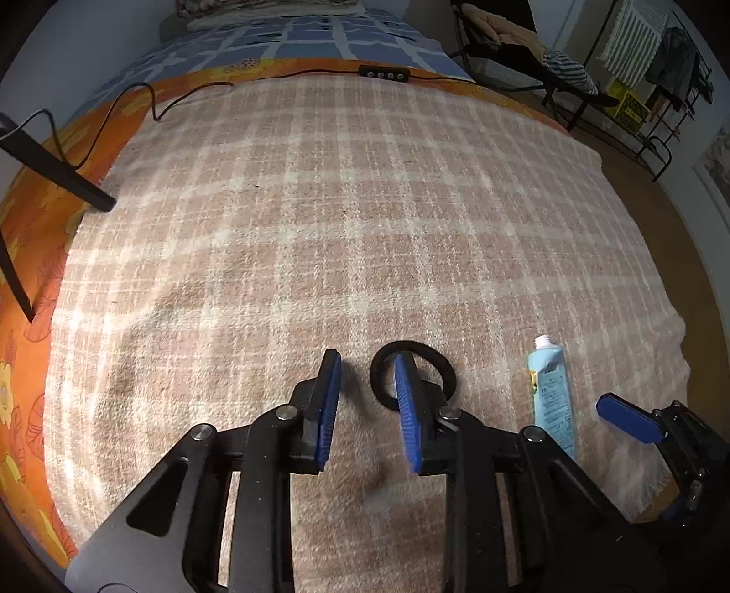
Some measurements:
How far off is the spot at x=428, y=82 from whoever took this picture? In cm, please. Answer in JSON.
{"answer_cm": 31}
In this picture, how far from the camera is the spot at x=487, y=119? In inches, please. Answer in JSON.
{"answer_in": 11}
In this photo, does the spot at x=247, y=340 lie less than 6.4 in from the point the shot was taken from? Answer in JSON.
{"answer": true}
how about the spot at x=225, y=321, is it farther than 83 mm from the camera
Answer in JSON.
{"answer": true}
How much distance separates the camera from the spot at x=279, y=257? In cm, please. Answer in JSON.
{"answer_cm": 15}
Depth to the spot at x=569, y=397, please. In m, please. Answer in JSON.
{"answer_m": 0.13}
